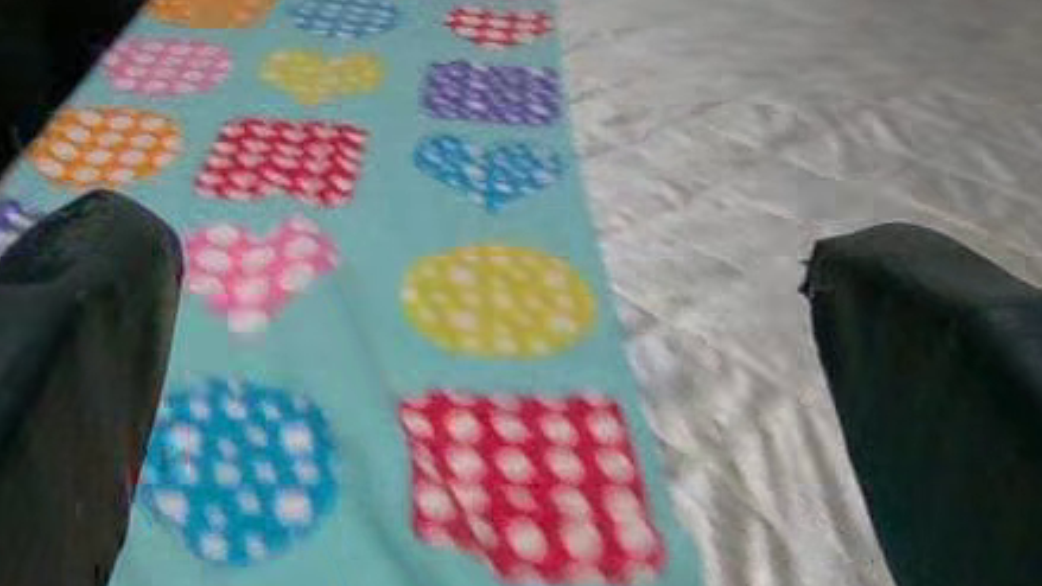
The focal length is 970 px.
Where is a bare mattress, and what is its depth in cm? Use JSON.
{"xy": [767, 105], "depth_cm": 95.2}
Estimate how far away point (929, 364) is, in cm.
8.0
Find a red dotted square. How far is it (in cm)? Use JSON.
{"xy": [525, 480], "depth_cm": 51.4}
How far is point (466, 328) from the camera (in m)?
0.623
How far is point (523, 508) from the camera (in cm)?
49.8
